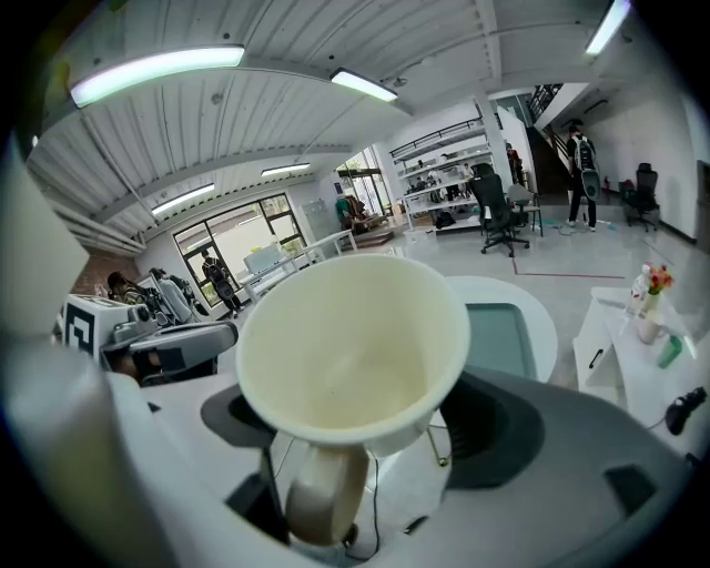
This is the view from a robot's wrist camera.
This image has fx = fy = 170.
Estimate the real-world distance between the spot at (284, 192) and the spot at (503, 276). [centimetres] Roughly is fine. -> 579 cm
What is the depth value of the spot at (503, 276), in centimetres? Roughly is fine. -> 141 cm
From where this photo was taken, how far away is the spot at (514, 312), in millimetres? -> 314 mm
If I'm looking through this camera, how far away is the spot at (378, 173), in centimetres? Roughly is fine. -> 537 cm
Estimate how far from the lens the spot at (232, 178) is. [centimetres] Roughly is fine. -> 286 cm
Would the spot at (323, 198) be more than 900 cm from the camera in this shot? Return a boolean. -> false
